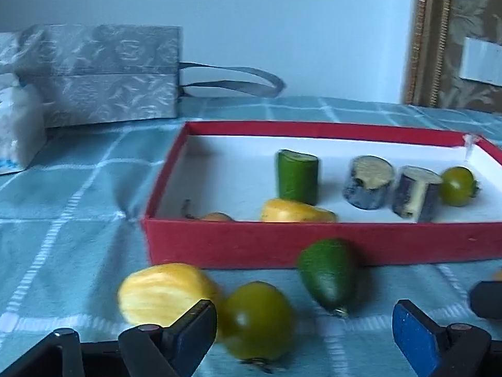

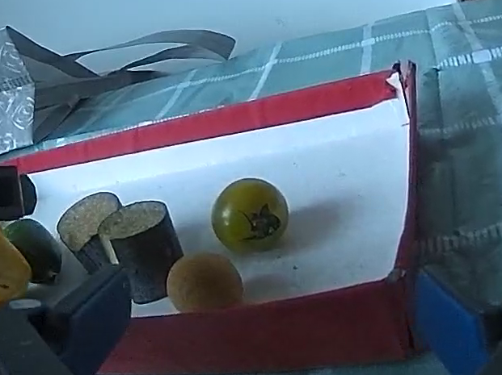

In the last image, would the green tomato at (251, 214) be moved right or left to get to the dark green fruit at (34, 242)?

left

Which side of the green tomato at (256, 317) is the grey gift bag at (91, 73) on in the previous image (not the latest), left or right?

left

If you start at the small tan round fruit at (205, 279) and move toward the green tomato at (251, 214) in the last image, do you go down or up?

up

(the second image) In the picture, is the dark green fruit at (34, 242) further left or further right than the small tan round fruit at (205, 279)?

left

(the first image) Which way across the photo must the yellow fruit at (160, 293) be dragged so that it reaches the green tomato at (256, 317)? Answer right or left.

right

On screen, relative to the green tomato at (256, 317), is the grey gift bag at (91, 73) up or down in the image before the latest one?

up

